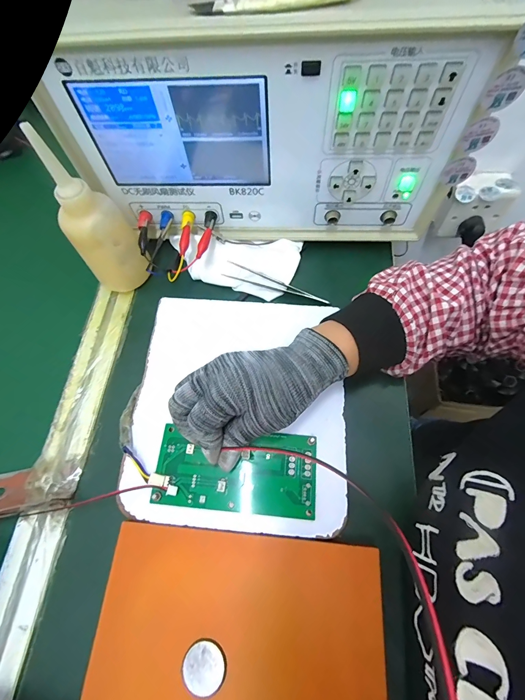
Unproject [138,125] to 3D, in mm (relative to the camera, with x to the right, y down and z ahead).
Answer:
(-107, -192, 267)

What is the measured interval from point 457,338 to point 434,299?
51 millimetres

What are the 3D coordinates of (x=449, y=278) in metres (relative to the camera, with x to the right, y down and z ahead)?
(0.167, -0.064, 0.278)

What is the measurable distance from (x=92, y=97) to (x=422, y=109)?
0.261m

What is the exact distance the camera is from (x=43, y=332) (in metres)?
0.460

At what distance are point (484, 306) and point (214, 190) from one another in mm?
277

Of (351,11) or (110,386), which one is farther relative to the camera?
(110,386)

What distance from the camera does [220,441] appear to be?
0.801 feet

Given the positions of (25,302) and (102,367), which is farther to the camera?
(25,302)

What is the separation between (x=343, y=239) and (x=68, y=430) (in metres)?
0.351

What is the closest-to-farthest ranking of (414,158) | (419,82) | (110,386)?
(419,82) < (414,158) < (110,386)

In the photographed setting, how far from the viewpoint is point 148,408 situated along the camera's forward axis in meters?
0.296

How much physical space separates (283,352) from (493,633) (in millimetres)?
199

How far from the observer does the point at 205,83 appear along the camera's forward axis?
0.236 metres

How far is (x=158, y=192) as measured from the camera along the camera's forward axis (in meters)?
0.325

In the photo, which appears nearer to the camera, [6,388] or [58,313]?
[6,388]

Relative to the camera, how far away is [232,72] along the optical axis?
22.9cm

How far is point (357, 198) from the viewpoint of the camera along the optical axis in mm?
315

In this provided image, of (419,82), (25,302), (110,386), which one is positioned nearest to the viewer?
(419,82)

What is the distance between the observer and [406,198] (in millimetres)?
312

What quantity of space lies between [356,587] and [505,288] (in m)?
0.265

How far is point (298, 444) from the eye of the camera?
0.891ft

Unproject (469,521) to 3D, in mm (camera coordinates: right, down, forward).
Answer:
(125, 103, 188)
